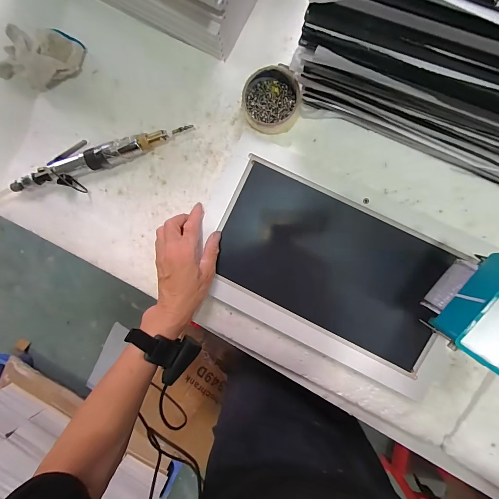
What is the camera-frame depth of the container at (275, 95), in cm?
42.7
